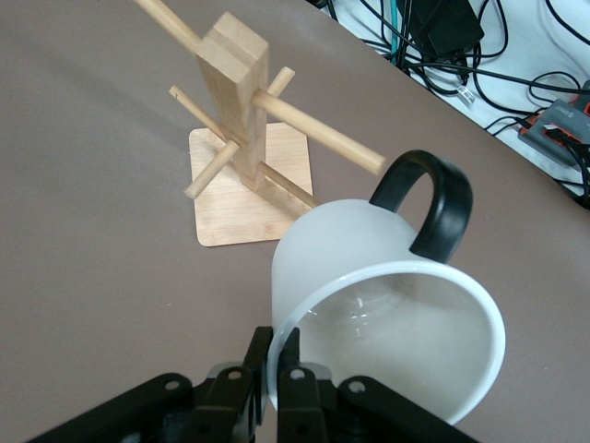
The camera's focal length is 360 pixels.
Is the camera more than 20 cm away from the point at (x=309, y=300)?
nope
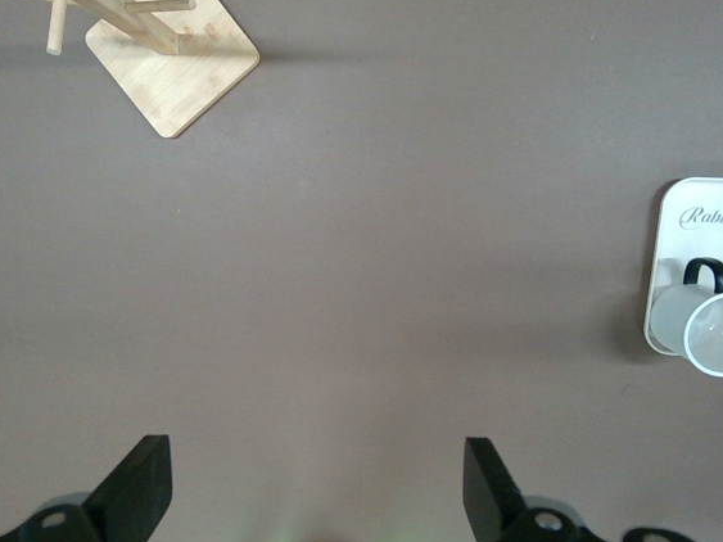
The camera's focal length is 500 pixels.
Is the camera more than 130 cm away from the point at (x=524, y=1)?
nope
